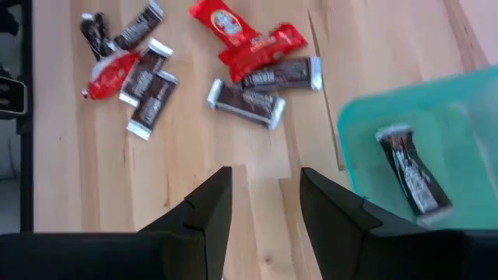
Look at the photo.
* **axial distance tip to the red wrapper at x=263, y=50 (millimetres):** 156
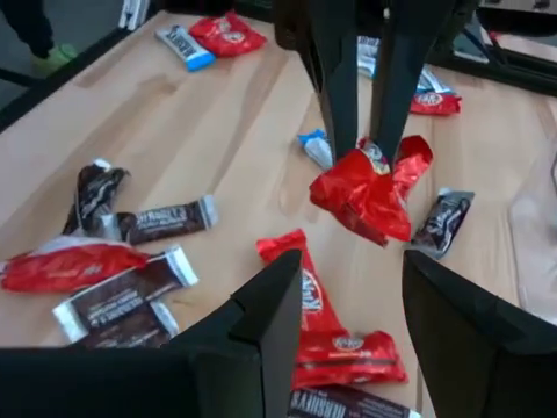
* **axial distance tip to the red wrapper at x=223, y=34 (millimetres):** 394
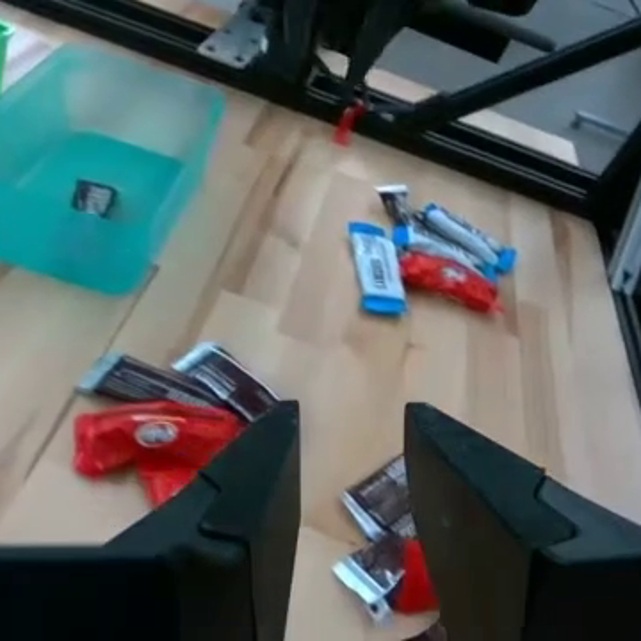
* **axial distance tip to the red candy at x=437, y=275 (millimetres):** 331
